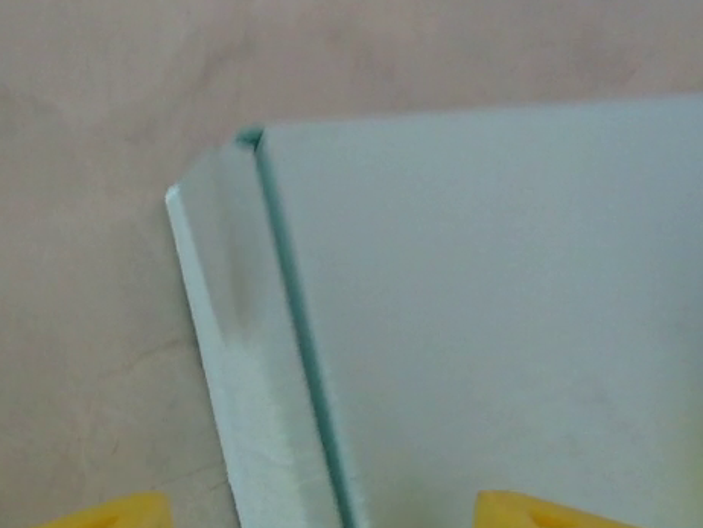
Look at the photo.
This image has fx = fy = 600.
### Need depth of the box at column 510, row 341 from the camera. Report lengths in inches.
4.7 inches.

### Need depth of pixel column 550, row 271 from the camera. Report lengths in inches.
5.0 inches.

### Need depth of pixel column 642, row 340 from the camera. Report lengths in inches.
5.4 inches.

### Need depth of pixel column 621, row 466 from the camera. Report lengths in inches.
5.1 inches.

### Need depth of pixel column 426, row 92 from the camera. Report lengths in inches.
6.8 inches.

### Need depth of pixel column 142, row 312 from the camera. Report lengths in inches.
4.8 inches.

